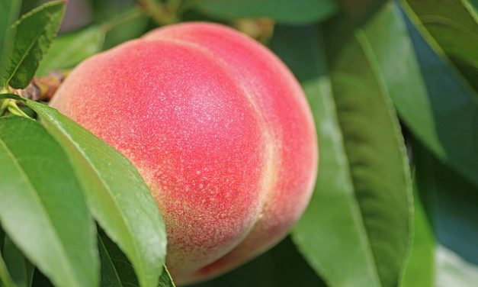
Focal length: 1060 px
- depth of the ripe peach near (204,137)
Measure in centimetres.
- 26.7 centimetres
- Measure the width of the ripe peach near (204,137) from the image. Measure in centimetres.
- 6.4 centimetres
